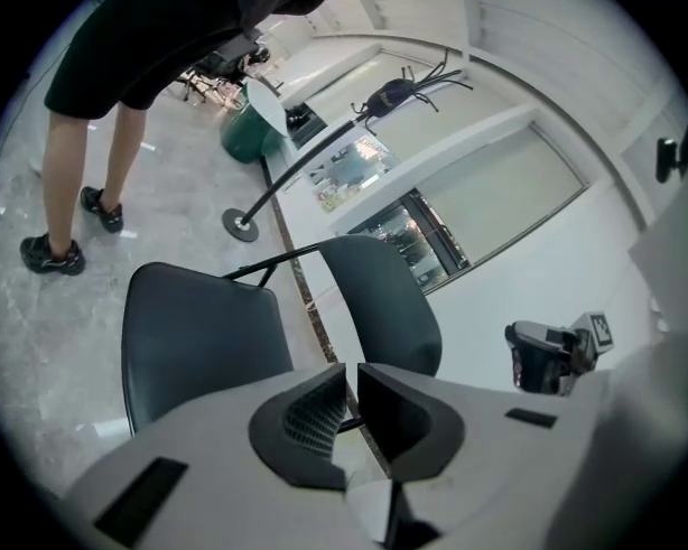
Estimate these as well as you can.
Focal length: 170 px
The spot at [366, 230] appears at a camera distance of 1.49 metres.
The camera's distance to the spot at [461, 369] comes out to 0.77 metres.
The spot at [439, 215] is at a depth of 1.07 metres.
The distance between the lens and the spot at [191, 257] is 0.68 metres.
